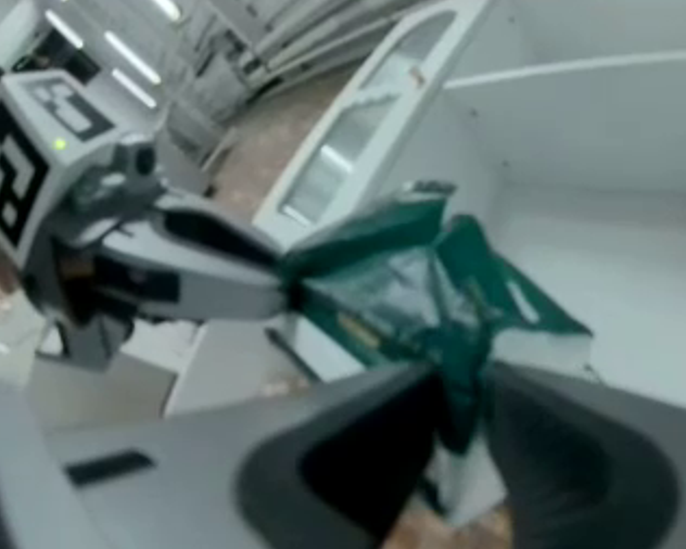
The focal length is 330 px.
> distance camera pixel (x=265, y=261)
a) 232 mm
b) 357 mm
a)
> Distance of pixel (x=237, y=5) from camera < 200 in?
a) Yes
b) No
a)
